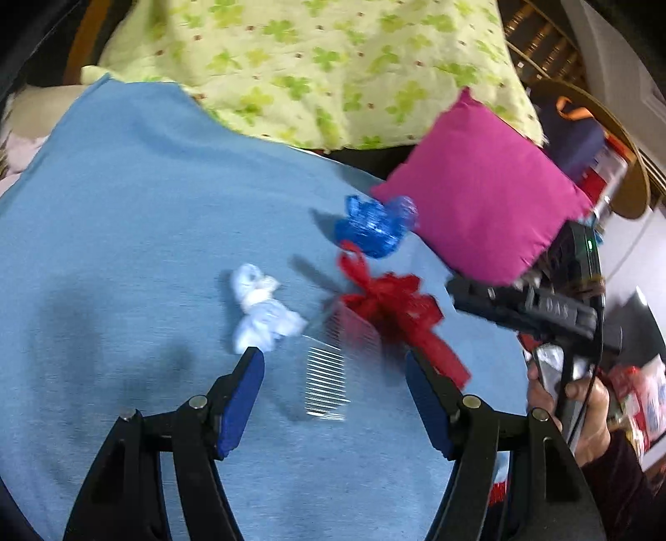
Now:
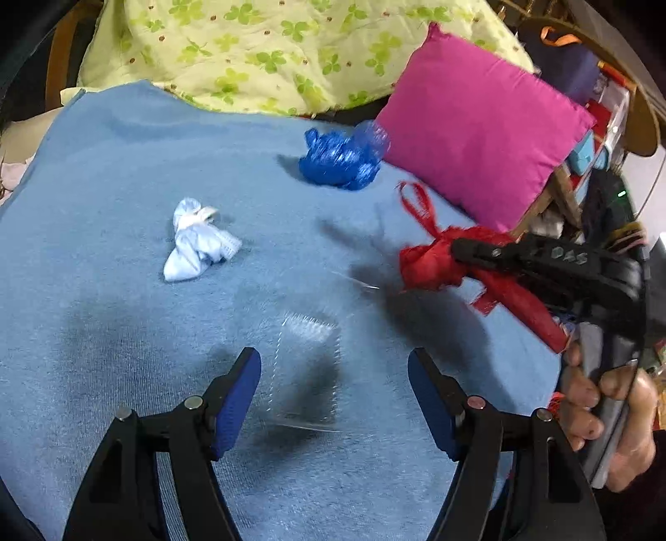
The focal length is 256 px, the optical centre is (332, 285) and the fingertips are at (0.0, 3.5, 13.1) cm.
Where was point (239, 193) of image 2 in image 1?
[279, 251]
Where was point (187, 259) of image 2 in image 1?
[262, 336]
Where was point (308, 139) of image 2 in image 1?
[349, 205]
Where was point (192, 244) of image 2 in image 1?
[271, 325]
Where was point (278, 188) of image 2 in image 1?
[315, 250]
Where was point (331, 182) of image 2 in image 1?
[362, 250]
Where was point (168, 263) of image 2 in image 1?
[239, 336]
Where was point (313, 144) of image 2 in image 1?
[353, 212]
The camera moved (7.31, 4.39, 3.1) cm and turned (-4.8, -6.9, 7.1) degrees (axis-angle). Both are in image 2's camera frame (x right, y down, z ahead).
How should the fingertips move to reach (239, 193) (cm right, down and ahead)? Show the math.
Match in image 1: (279, 251)
Lens distortion: too large to triangulate
Depth ≈ 24.4 cm
Right of the camera ≈ -9.8 cm
Down from the camera ≈ -9.7 cm
From the fingertips = (right, down, depth) − fingertips = (-9.8, -9.7, 24.4) − (0.0, 3.5, 13.1) = (-9.8, -13.2, 11.3) cm
Between the fingers? no
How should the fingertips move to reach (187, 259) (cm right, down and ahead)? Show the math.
Match in image 1: (262, 336)
Lens distortion: too large to triangulate
Depth ≈ 15.2 cm
Right of the camera ≈ -9.7 cm
Down from the camera ≈ -1.8 cm
From the fingertips = (right, down, depth) − fingertips = (-9.7, -1.8, 15.2) − (0.0, 3.5, 13.1) = (-9.7, -5.3, 2.1) cm
Between the fingers? no
